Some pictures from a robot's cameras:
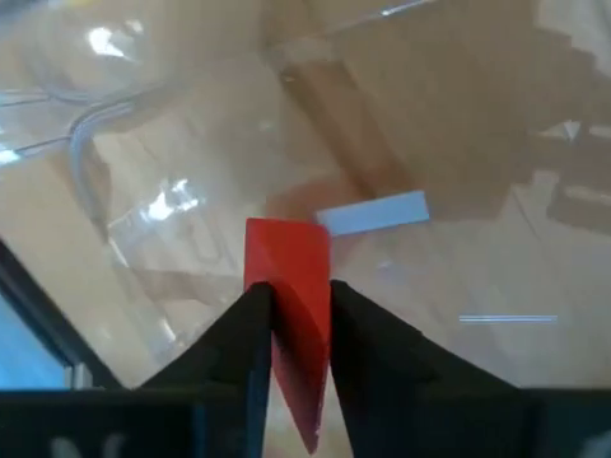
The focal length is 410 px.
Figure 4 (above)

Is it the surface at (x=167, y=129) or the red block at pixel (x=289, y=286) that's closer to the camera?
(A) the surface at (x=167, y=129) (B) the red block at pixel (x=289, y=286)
B
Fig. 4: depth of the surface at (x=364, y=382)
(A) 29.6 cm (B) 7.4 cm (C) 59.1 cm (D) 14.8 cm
B
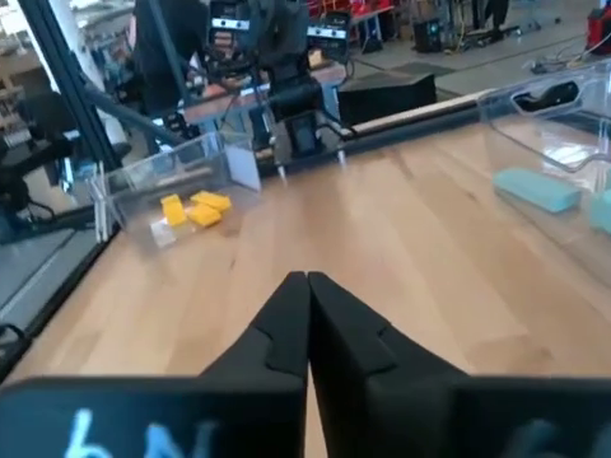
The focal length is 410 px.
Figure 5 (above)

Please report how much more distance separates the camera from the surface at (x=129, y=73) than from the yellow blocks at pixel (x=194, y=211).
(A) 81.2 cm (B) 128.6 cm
B
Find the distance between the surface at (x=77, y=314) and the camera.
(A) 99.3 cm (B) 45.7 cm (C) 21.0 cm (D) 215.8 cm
B
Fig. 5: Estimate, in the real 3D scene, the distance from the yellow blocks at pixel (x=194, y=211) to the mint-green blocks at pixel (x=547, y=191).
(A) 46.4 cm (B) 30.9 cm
A
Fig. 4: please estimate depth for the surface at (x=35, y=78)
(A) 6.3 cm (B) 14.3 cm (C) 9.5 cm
B
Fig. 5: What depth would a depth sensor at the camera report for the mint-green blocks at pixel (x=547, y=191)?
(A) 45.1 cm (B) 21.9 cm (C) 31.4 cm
A
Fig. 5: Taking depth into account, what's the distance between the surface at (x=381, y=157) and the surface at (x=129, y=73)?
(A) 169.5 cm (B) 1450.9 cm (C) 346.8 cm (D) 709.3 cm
A
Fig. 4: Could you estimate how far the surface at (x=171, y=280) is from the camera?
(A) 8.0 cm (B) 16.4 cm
B
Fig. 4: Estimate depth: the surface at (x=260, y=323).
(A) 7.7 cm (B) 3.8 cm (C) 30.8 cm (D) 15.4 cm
A
